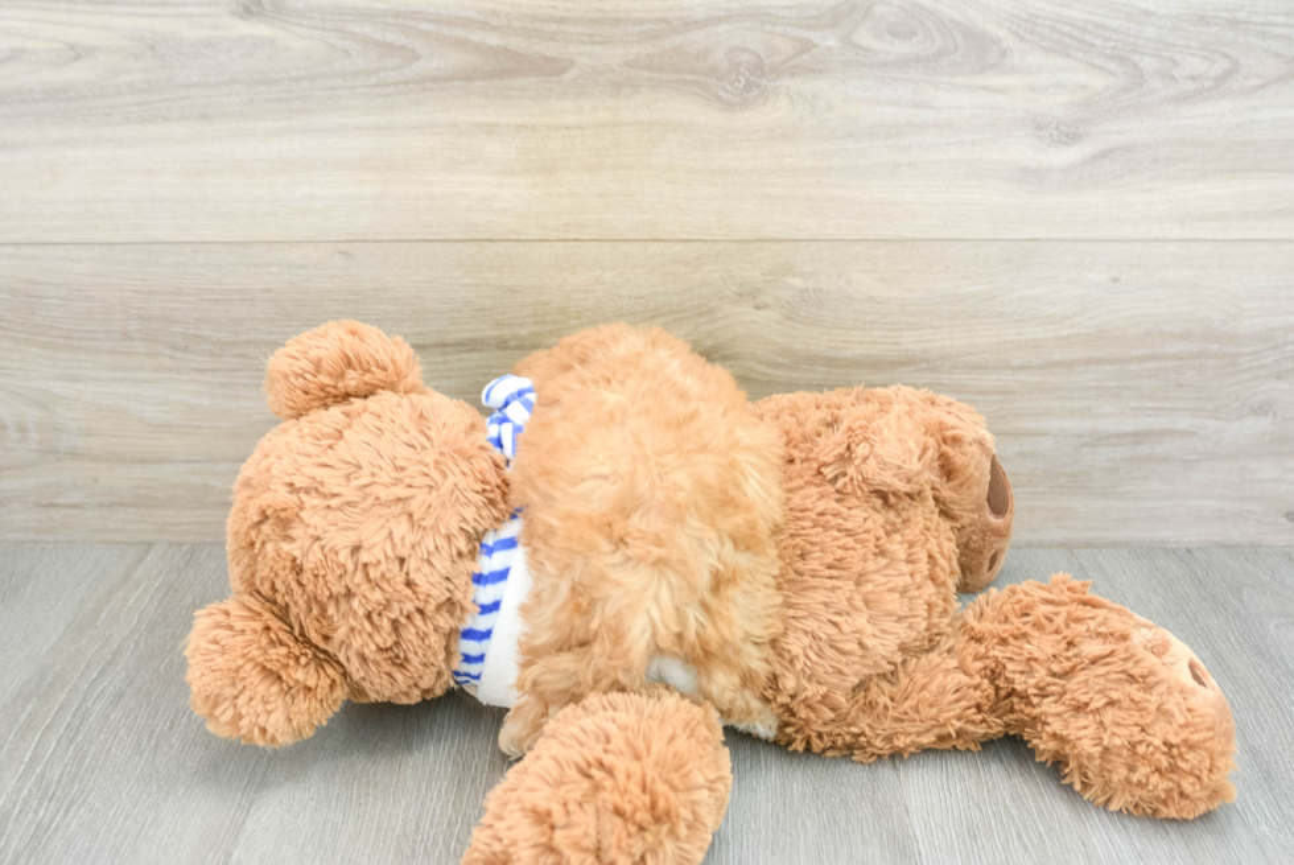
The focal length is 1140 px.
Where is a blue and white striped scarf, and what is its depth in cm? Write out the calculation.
Position in the image: (497, 560)
Edge pixels: (486, 700), (512, 375)
Apparent size = sqrt((512 - 486)^2 + (700 - 375)^2) = 326 px
Actual size ≈ 14.5 cm
Distance = focal length * actual size / apparent size = 1140 * 14.5 / 326 = 50.7 cm
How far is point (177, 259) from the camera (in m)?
0.622
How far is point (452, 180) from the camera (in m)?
0.597
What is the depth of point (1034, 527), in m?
0.687
